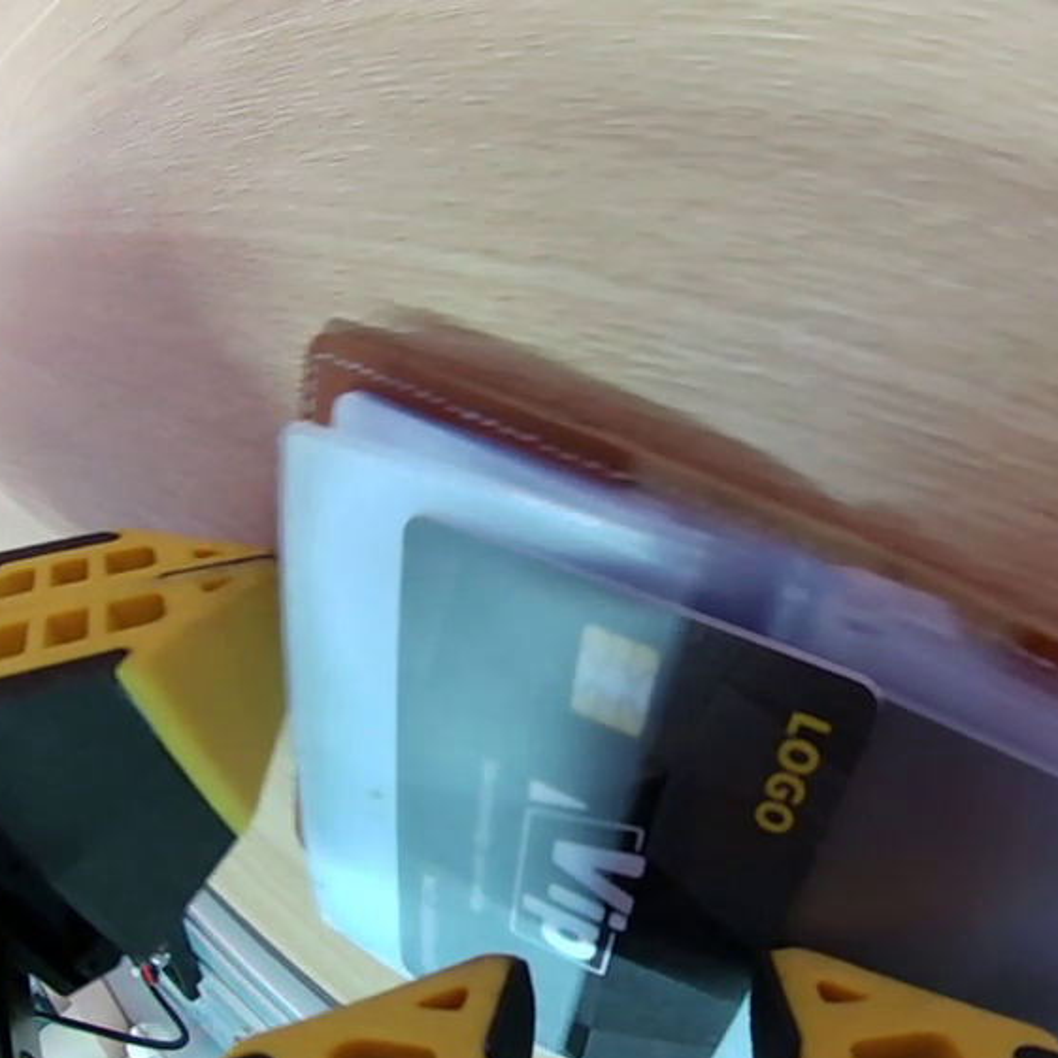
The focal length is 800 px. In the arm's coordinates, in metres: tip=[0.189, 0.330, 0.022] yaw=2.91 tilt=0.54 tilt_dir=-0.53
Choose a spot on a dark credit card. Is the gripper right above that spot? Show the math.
Dark credit card: pixel (623, 770)
Going straight down, the gripper lands at: (676, 961)
Error right in the picture: about -0.006 m
Error up in the picture: about 0.027 m
Picture right, in the arm's axes = (cos(yaw), sin(yaw)) = (cos(2.91), sin(2.91)) = (-0.973, 0.230)
Picture up, in the arm's axes = (-sin(yaw), cos(yaw)) = (-0.230, -0.973)
Move = error right * picture right + error up * picture up = -0.006 * (-0.973, 0.230) + 0.027 * (-0.230, -0.973) = (0.000, -0.028) m
New position = tip + move = (0.189, 0.330) + (0.000, -0.028) = (0.189, 0.302) m
Length of the move = sqrt(0.000^2 + (-0.028)^2) = 0.028 m
Lined up (within 0.02 m)? 0.028 >= 0.02, so no
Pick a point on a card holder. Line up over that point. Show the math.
Card holder: pixel (451, 376)
Going straight down, the gripper lands at: (676, 961)
Error right in the picture: about -0.037 m
Error up in the picture: about 0.070 m
Picture right, in the arm's axes = (cos(yaw), sin(yaw)) = (cos(2.91), sin(2.91)) = (-0.973, 0.230)
Picture up, in the arm's axes = (-sin(yaw), cos(yaw)) = (-0.230, -0.973)
Move = error right * picture right + error up * picture up = -0.037 * (-0.973, 0.230) + 0.070 * (-0.230, -0.973) = (0.020, -0.077) m
New position = tip + move = (0.189, 0.330) + (0.020, -0.077) = (0.209, 0.253) m
Length of the move = sqrt(0.020^2 + (-0.077)^2) = 0.080 m
Lined up before the move (within 0.02 m)? 0.080 >= 0.02, so no
